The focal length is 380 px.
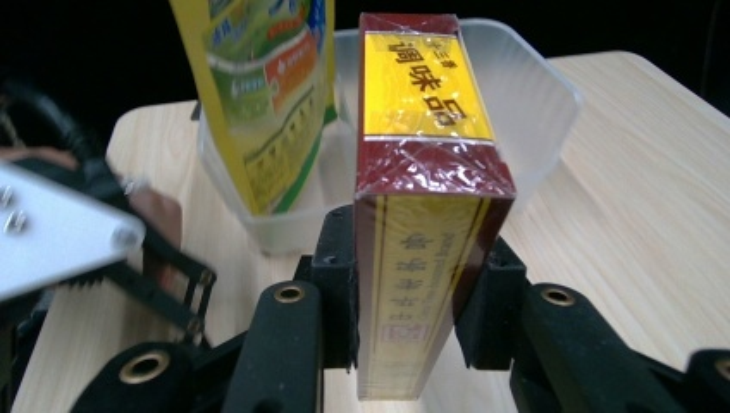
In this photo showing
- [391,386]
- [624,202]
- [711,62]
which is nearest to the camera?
[391,386]

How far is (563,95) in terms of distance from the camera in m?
0.25

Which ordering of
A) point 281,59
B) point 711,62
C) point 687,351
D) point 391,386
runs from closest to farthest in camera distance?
point 391,386 < point 281,59 < point 687,351 < point 711,62

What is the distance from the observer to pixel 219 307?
0.794 ft

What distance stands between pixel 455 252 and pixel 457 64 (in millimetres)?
38

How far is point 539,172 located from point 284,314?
0.24m

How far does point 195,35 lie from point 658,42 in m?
1.34

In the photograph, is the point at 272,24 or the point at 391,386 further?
the point at 272,24

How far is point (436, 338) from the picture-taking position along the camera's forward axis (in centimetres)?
9.2

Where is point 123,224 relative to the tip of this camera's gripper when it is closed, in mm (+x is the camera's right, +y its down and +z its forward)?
(-106, 1, 37)

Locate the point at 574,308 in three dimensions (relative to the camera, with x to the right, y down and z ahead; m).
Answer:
(0.037, 0.018, 0.066)

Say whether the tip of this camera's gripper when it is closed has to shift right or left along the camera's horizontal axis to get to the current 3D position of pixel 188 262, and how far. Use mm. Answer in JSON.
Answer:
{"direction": "left", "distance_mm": 89}

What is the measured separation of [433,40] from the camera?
0.08 metres

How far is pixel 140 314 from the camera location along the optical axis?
0.781 ft

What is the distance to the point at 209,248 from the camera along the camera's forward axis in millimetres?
271

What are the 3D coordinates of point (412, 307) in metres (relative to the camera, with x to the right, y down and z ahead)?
(0.010, 0.022, 0.081)

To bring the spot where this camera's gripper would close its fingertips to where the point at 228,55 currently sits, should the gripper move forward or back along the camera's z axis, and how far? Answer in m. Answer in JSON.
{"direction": "forward", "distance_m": 0.043}

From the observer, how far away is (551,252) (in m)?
0.27

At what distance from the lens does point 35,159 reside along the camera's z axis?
0.14 metres

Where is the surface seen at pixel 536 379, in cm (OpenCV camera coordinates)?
(3.2, 3.2, 6.9)

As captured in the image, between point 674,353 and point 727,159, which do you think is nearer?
point 674,353

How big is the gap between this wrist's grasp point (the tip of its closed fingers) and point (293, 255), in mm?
169

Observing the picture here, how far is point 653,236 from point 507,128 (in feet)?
0.45

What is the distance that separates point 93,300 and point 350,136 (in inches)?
9.07

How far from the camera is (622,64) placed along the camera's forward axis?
44.3 cm

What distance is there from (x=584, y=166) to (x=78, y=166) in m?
0.36

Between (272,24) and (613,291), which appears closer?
(272,24)
